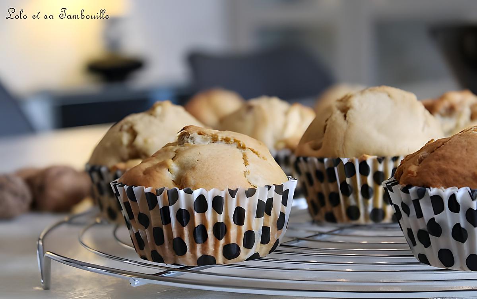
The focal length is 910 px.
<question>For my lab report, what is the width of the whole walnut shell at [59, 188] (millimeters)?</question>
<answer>33 mm</answer>
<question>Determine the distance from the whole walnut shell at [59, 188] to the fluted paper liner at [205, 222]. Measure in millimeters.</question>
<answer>159 mm</answer>
